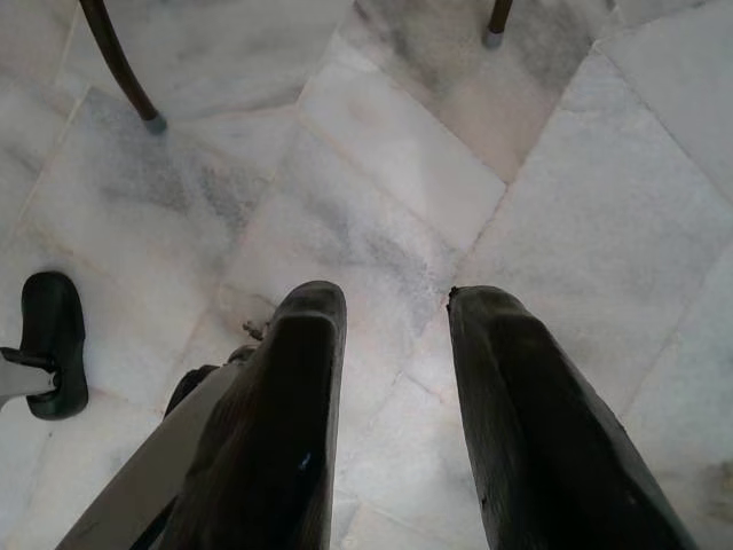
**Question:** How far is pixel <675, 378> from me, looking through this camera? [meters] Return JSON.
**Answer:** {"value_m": 0.68}

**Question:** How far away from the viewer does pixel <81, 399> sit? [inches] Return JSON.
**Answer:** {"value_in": 24}

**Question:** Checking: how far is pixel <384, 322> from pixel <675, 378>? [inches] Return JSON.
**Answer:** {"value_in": 18}

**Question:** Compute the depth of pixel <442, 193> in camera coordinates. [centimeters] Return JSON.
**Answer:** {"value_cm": 64}

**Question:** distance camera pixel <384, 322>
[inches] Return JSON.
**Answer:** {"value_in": 25}

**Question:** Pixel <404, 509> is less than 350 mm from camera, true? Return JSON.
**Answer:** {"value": false}

